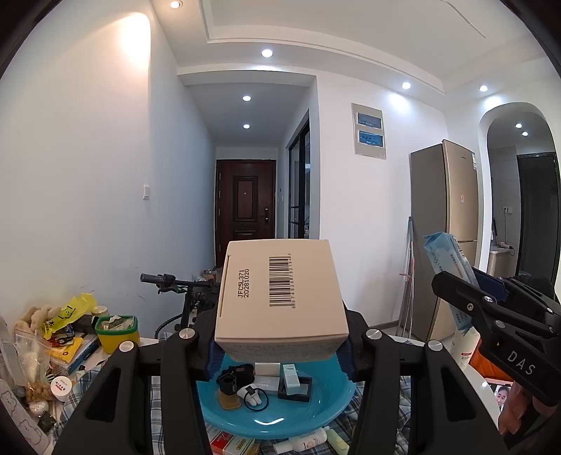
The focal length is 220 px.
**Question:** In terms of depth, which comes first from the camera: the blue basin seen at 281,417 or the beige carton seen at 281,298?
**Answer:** The beige carton is in front.

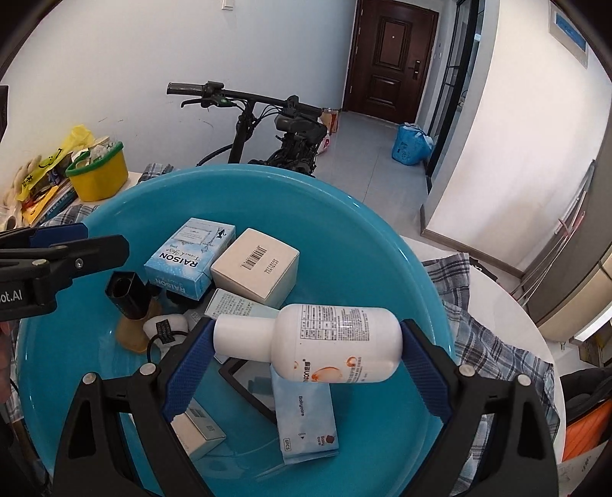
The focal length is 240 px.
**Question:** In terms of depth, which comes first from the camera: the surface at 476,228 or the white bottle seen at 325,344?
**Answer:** The white bottle seen at 325,344 is in front.

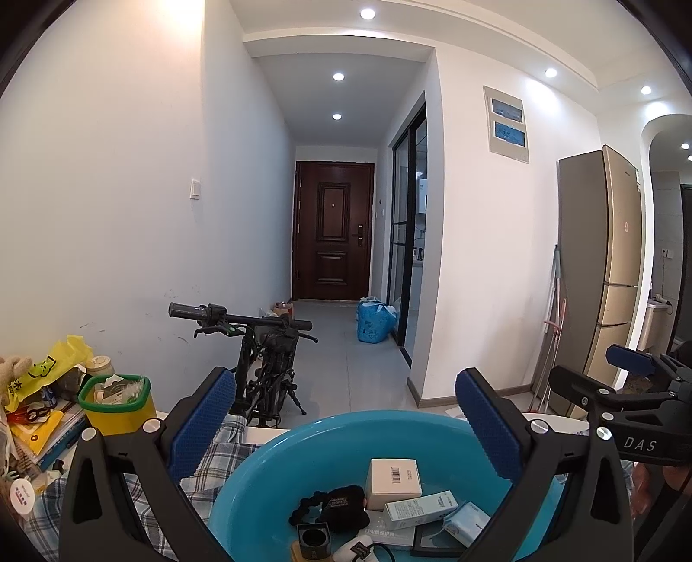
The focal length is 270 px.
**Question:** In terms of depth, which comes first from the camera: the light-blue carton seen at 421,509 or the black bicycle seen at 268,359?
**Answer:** The light-blue carton is in front.

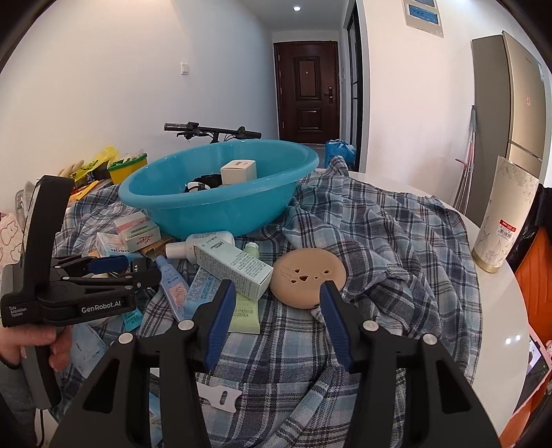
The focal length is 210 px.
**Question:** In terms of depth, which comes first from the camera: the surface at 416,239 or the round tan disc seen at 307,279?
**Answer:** The round tan disc seen at 307,279 is in front.

